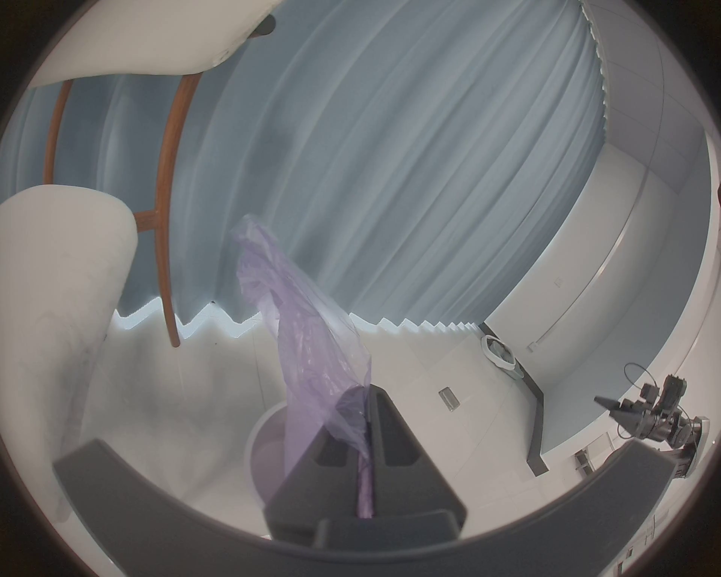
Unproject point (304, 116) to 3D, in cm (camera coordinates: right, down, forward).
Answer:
(-10.9, -34.0, 30.0)

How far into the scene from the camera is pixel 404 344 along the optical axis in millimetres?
1070

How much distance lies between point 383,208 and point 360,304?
19.21 inches

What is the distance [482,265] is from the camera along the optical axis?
1.105 m

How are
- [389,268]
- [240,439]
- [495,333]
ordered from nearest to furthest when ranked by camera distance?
1. [240,439]
2. [389,268]
3. [495,333]

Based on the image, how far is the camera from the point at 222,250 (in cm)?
49.5

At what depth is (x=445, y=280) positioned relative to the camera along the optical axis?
3.391ft

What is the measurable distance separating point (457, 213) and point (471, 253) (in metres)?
0.376

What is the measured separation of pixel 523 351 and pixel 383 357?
196.7 centimetres

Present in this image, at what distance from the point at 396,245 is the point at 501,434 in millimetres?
1249

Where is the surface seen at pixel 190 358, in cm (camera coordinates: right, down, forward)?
(-50.3, 20.7, 44.4)

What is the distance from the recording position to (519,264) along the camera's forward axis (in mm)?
1414

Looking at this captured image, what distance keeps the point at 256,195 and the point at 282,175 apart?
8.7 centimetres

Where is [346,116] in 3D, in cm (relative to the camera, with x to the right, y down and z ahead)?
(-3.1, -39.4, 35.6)

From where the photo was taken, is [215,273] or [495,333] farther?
[495,333]

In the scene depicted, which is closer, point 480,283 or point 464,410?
point 464,410

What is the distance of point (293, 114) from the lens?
0.303 meters

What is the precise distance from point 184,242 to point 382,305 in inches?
31.56

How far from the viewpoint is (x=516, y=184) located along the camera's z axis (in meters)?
0.702

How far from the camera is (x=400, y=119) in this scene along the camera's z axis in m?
0.367

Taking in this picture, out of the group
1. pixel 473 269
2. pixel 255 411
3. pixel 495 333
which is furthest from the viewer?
pixel 495 333

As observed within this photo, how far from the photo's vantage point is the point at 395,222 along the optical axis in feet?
2.081

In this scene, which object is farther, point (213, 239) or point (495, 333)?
point (495, 333)
